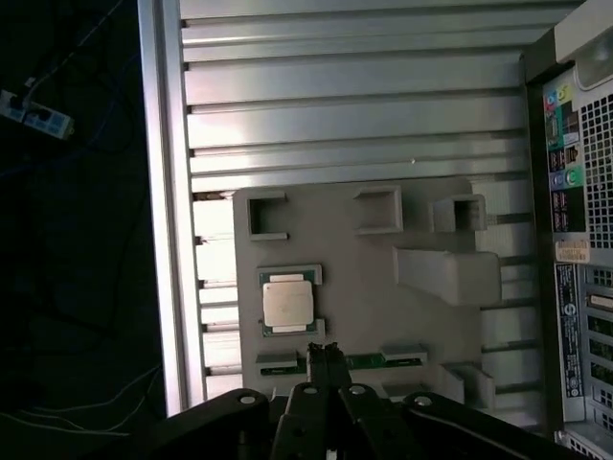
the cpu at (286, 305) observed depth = 323 mm.
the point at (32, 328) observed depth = 1141 mm.
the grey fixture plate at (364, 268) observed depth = 340 mm.
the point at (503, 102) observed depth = 350 mm.
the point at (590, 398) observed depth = 326 mm.
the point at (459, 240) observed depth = 344 mm.
